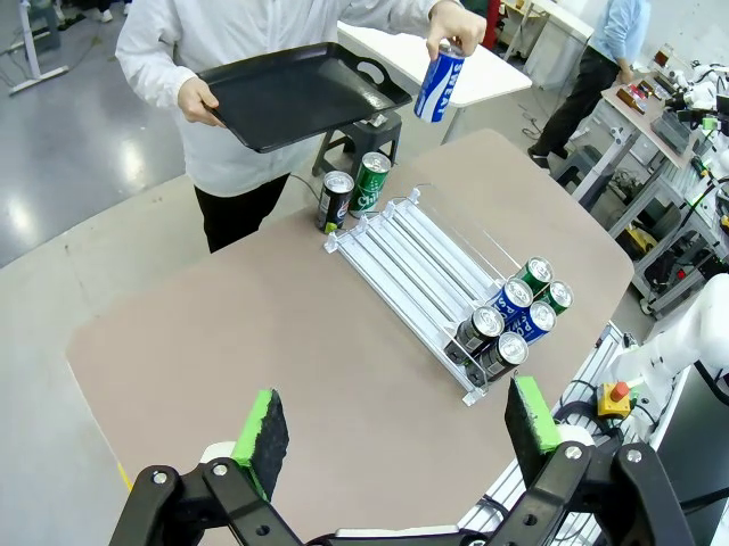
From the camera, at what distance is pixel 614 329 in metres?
1.016

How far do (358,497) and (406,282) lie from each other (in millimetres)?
377

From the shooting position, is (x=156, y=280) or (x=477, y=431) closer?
(x=477, y=431)

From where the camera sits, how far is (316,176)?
6.871 feet

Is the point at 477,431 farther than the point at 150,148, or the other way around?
the point at 150,148

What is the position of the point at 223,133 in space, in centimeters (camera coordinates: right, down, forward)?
(-28.6, -29.6, 77.8)

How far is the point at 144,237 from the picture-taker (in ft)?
5.430

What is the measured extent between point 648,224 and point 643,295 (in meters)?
0.501

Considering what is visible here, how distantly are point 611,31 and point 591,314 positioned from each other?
72.91 inches

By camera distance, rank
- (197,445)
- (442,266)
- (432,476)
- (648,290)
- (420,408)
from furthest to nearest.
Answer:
(648,290), (442,266), (420,408), (432,476), (197,445)

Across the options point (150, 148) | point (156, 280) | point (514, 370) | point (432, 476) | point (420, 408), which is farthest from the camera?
point (150, 148)

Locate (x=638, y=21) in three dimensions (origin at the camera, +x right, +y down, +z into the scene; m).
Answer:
(1.527, -1.429, 1.596)

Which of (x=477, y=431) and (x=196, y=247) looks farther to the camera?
(x=196, y=247)

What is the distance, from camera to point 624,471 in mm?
78

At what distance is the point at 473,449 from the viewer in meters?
0.606

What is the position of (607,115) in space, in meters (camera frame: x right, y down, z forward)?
(2.201, -1.467, 3.070)

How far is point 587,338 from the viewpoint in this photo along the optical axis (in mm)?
784

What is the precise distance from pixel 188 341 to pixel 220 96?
0.430 metres

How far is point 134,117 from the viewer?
2043mm

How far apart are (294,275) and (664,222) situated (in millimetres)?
2529

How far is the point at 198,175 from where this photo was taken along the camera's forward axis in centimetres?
91.0

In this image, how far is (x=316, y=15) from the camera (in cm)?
70.2

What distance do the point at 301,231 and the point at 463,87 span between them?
857mm
